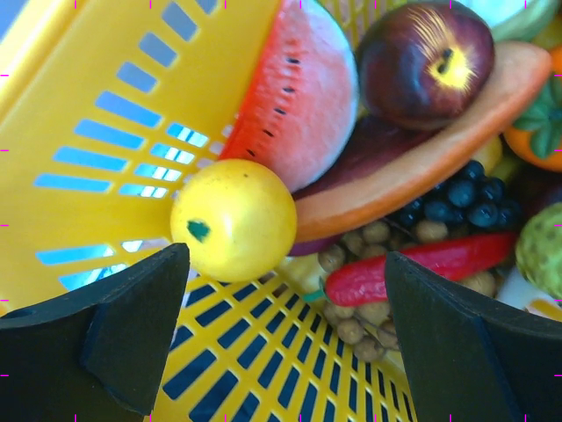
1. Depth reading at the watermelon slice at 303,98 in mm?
214
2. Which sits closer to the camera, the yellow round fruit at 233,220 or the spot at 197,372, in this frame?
spot at 197,372
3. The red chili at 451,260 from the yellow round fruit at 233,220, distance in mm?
147
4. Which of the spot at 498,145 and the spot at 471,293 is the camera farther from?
spot at 498,145
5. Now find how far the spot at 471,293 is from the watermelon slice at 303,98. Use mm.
155
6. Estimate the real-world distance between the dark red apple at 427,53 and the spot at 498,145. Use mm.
118
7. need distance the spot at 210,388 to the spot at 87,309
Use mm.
97
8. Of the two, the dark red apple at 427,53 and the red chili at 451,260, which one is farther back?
red chili
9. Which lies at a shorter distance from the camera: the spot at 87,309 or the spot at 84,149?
spot at 87,309
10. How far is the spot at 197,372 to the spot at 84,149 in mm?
117
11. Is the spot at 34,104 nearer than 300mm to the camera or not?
Yes.
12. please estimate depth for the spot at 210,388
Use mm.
156
